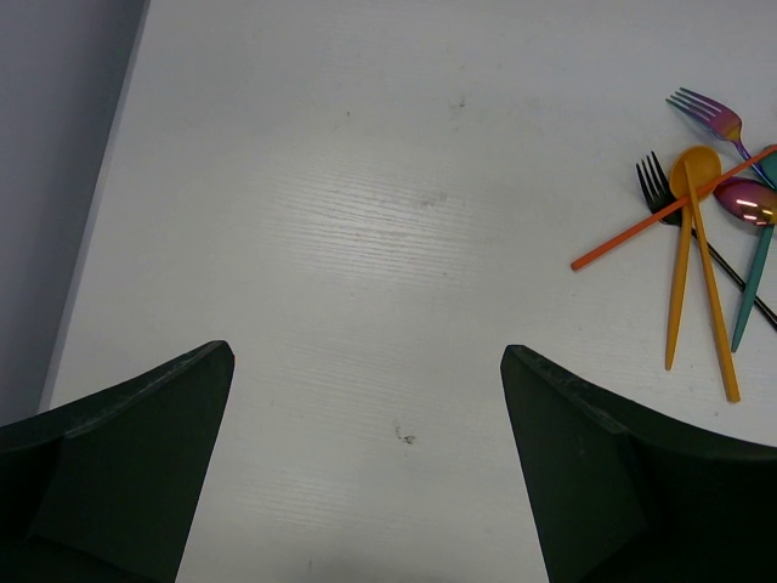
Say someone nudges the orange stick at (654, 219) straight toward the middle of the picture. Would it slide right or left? left
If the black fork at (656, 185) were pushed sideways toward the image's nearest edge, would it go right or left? right
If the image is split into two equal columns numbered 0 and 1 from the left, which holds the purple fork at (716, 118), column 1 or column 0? column 1
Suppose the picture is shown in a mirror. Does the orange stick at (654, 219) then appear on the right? no
